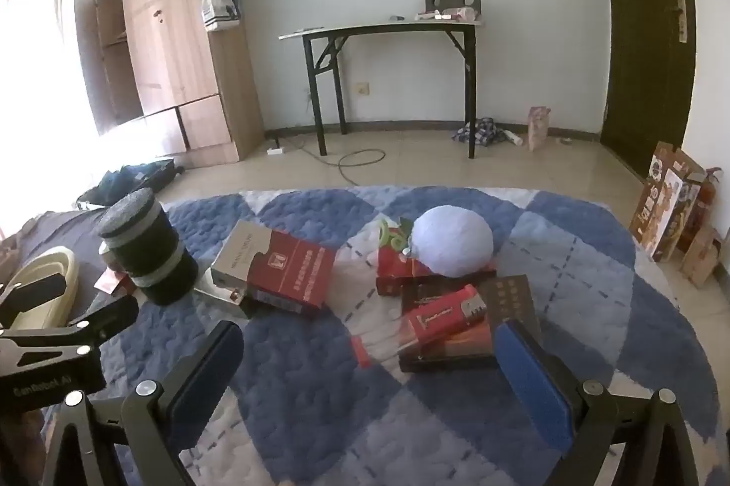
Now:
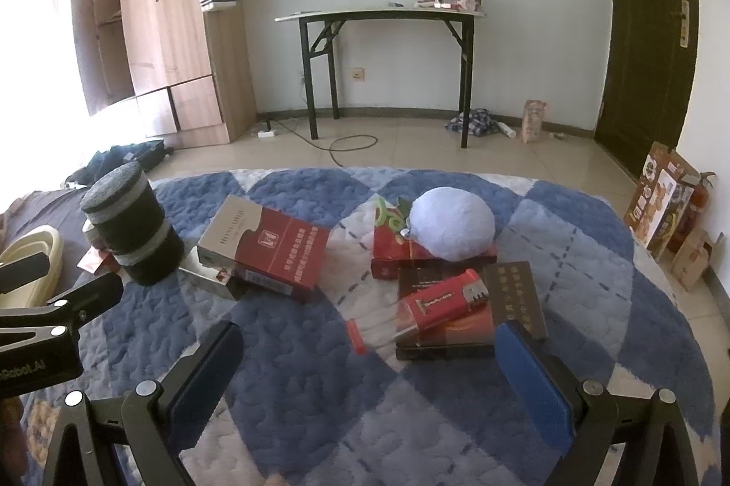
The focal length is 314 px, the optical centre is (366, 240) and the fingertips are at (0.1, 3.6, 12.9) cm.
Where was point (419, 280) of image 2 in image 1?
[420, 296]
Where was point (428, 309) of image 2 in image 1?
[428, 324]
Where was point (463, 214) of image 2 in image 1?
[460, 233]
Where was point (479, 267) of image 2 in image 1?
[477, 282]
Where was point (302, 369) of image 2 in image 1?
[311, 384]
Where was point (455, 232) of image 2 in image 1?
[452, 251]
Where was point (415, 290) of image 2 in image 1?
[416, 306]
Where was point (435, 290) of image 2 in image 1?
[435, 305]
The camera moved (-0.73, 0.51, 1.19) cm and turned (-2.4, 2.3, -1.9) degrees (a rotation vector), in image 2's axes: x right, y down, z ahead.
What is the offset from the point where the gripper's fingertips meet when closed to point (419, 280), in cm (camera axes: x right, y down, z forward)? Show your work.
In image 1: (420, 296)
Lens distortion: too large to triangulate
Depth ≈ 20.0 cm
Right of the camera = (x − centre x) × depth ÷ focal length = (419 − 366) × 20.0 ÷ 314 = 3.4 cm
Down from the camera = (y − centre y) × depth ÷ focal length = (280 − 240) × 20.0 ÷ 314 = 2.5 cm
From the fingertips = (right, down, depth) − fingertips = (3.4, 2.5, 20.0) − (0.1, 3.6, 12.9) = (3.3, -1.1, 7.1) cm
Between the fingers? no
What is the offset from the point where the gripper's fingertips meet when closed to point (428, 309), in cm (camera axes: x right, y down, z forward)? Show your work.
In image 1: (428, 324)
Lens distortion: small
With the camera's turn undone = (428, 324) rotated by (2.4, -2.3, 1.9) degrees = (412, 311)
Disparity in x = 412 − 428 = -16 px
Pixels from centre = 412 − 366 = 46 px
Depth = (focal length × move right − pixels from centre × move ahead) ÷ disparity = (314 × (-0.73) − 46 × 1.19) ÷ (-16) = (-229.22 − 54.74) ÷ (-16) = -283.96 ÷ (-16) = 17.7 cm
Right of the camera = (x − centre x) × depth ÷ focal length = (428 − 366) × 17.7 ÷ 314 = 3.5 cm
Down from the camera = (y − centre y) × depth ÷ focal length = (309 − 240) × 17.7 ÷ 314 = 3.9 cm
From the fingertips = (right, down, depth) − fingertips = (3.5, 3.9, 17.7) − (0.1, 3.6, 12.9) = (3.4, 0.3, 4.8) cm
Between the fingers? no
